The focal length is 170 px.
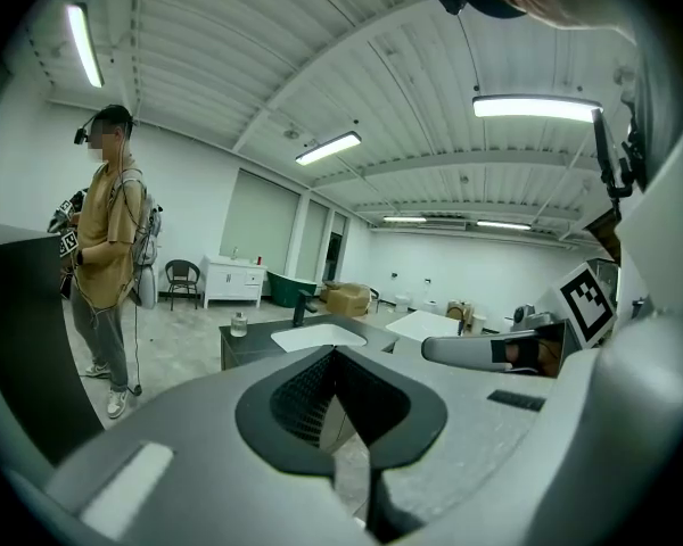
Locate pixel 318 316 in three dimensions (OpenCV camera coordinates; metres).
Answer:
(-0.146, 0.278, 1.061)

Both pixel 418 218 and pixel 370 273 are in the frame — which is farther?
pixel 370 273

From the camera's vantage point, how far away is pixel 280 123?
1808 mm

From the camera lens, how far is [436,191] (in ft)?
9.911

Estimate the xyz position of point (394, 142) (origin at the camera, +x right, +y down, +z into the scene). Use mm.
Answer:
(741, -1782, 1946)

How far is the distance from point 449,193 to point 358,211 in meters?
2.503

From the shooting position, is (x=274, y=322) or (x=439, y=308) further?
(x=439, y=308)

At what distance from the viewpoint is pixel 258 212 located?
316.2cm

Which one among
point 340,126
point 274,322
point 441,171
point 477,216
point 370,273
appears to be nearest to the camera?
point 274,322

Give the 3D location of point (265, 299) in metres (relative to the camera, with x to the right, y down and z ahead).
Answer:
(-1.637, 0.593, 3.524)

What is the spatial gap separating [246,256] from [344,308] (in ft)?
7.401

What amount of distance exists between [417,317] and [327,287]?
2.506 meters

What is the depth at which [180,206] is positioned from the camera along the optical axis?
1.974m

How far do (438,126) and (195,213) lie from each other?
12.092 ft

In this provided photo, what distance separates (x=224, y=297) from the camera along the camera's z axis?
245.7 centimetres

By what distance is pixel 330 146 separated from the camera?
72.04 inches

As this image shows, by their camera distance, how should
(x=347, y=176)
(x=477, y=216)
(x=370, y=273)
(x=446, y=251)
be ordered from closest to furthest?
(x=347, y=176) < (x=477, y=216) < (x=446, y=251) < (x=370, y=273)

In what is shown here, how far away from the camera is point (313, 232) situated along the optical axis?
439.0cm

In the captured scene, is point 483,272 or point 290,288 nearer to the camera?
point 290,288

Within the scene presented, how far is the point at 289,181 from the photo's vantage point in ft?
11.241

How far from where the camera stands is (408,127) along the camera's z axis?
1612 mm

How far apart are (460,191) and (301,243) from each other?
369.8 centimetres

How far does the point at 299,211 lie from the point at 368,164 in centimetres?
191.3
